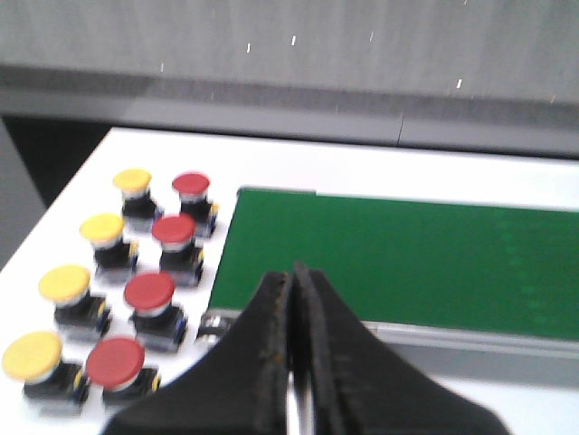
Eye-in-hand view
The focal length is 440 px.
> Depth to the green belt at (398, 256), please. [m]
About 0.382 meters from the camera.
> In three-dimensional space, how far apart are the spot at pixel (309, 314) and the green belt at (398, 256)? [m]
Just about 0.302 meters.
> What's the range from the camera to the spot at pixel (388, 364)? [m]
The camera is 0.072 meters from the spot at pixel (388, 364).
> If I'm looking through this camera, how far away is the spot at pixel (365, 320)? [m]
Roughly 0.334 meters.
